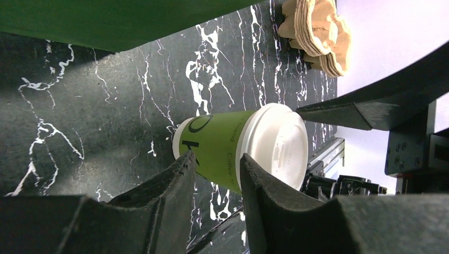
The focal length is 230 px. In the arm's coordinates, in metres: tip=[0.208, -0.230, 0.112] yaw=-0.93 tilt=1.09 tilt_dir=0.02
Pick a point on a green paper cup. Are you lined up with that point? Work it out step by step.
Green paper cup: pixel (264, 132)
Spot straight below the gripper: (138, 142)
Error right in the picture ≈ 0.037 m
Error up in the picture ≈ 0.014 m
Picture right, in the arm's axes = (cos(yaw), sin(yaw)) = (cos(-0.93), sin(-0.93)) = (0.598, -0.802)
Picture up, in the arm's axes = (-sin(yaw), cos(yaw)) = (0.802, 0.598)
Move = error right × picture right + error up × picture up = 0.037 × (0.598, -0.802) + 0.014 × (0.802, 0.598) = (0.033, -0.021) m
Goal = tip + move = (0.208, -0.230) + (0.033, -0.021) = (0.241, -0.251) m
Distance to move = √(0.033² + (-0.021)²) = 0.039 m
Lined up (within 0.02 m)? 0.039 ≥ 0.02, so no
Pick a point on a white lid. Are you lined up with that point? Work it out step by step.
White lid: pixel (275, 145)
Spot straight below the gripper: (138, 142)
Error right in the picture ≈ 0.038 m
Error up in the picture ≈ 0.006 m
Picture right, in the arm's axes = (cos(yaw), sin(yaw)) = (cos(-0.93), sin(-0.93)) = (0.598, -0.802)
Picture up, in the arm's axes = (-sin(yaw), cos(yaw)) = (0.802, 0.598)
Move = error right × picture right + error up × picture up = 0.038 × (0.598, -0.802) + 0.006 × (0.802, 0.598) = (0.028, -0.027) m
Goal = tip + move = (0.208, -0.230) + (0.028, -0.027) = (0.236, -0.257) m
Distance to move = √(0.028² + (-0.027)²) = 0.039 m
Lined up (within 0.02 m)? 0.039 ≥ 0.02, so no
